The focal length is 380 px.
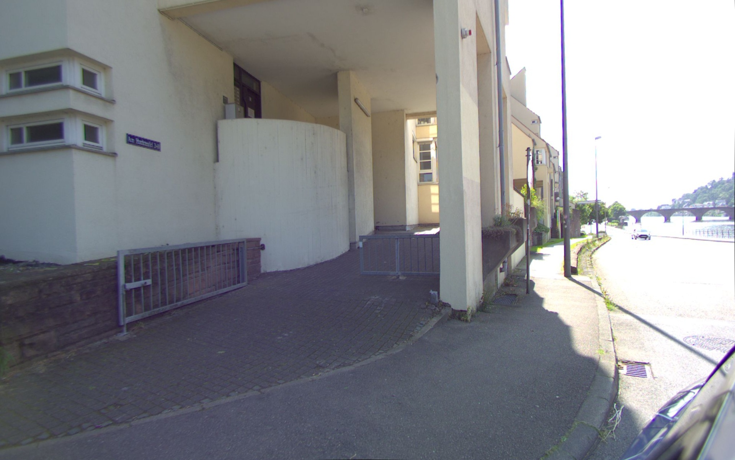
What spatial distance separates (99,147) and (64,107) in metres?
0.70

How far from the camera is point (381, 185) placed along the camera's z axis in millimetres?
13459

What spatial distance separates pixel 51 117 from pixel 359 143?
6.61m

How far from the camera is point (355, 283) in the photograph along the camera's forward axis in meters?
6.71

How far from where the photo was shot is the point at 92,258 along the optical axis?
17.2 ft

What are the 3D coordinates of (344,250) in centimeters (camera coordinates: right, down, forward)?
(-45, 58, 923)

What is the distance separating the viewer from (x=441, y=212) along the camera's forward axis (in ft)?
18.1

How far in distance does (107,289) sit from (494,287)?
264 inches

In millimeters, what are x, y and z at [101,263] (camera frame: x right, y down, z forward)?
(-2972, 412, 4324)

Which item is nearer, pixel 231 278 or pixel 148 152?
pixel 148 152

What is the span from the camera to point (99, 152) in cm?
539

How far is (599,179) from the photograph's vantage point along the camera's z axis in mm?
37744

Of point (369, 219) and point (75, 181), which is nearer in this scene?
point (75, 181)

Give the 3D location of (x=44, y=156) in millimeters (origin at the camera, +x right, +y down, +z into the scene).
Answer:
(-4291, -899, 5125)

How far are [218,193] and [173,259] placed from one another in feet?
9.54

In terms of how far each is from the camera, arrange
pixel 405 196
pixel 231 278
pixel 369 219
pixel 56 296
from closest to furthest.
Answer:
pixel 56 296
pixel 231 278
pixel 369 219
pixel 405 196

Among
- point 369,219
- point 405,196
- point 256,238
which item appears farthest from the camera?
point 405,196

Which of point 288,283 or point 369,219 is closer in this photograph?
point 288,283

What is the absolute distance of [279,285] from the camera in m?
6.93

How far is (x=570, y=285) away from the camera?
369 inches

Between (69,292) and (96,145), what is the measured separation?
2.58 metres

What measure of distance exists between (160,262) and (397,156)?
31.0 ft

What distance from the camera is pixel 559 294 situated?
7.99 metres
